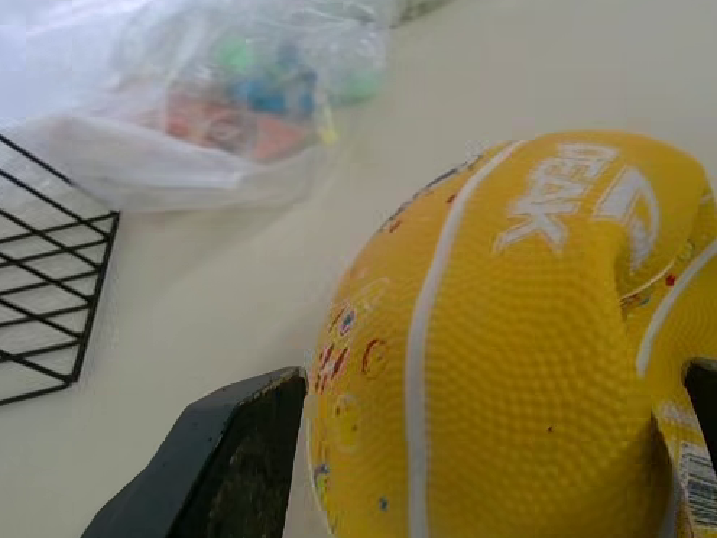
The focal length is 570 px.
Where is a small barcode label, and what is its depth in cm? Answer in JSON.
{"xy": [707, 483], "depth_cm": 9.4}
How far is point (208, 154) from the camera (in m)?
0.331
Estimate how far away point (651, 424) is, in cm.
8.3
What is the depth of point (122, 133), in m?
0.326
